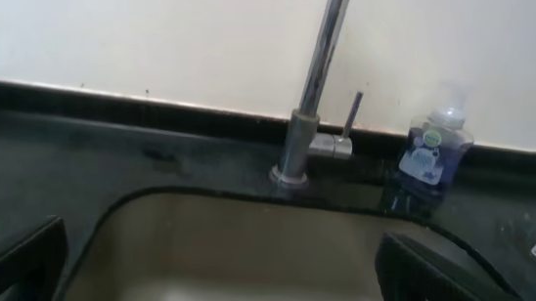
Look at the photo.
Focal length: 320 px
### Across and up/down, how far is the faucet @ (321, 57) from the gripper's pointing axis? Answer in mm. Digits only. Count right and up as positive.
(109, -27)

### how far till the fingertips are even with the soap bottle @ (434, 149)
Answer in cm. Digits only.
30.6

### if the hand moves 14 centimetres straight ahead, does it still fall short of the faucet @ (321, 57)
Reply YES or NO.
YES.

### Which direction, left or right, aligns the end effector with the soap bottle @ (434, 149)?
right

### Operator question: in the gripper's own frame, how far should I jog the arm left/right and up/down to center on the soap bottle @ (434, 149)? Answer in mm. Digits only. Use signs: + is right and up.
(285, -155)

